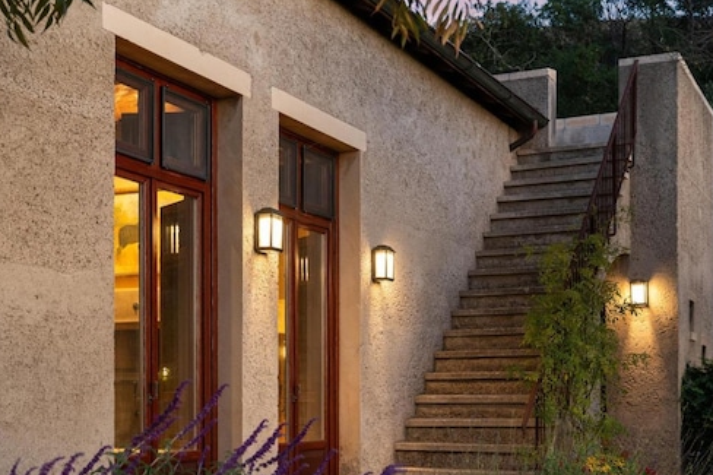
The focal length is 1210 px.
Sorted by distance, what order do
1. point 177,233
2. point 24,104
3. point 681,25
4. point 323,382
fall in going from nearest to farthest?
point 24,104 < point 177,233 < point 323,382 < point 681,25

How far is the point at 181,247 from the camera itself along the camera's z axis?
7276mm

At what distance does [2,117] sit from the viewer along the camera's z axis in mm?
5449

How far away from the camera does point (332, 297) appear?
367 inches

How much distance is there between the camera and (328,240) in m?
9.28

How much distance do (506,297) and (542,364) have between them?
138 centimetres

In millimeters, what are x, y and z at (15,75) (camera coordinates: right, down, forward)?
(-1574, -748, 5531)

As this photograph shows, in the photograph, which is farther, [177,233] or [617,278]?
[617,278]

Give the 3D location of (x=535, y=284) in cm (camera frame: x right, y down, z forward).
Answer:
(169, 44, 1143)

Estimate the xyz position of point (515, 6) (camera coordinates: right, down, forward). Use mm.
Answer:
(3445, -5019, 26301)

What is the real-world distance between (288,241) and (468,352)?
2642 mm

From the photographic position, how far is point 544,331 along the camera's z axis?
1022 cm

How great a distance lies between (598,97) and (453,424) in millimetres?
16582

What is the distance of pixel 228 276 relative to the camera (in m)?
7.51

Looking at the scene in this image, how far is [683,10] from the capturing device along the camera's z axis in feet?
89.8

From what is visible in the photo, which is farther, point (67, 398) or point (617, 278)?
point (617, 278)

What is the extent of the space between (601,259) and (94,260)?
5.73 m

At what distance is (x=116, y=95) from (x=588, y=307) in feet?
17.2

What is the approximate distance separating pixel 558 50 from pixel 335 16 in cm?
1801

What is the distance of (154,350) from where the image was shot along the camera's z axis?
690cm

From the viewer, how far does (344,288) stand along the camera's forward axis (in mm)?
9314

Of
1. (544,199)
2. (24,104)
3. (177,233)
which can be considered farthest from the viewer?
(544,199)

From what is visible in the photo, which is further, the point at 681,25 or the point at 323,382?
the point at 681,25
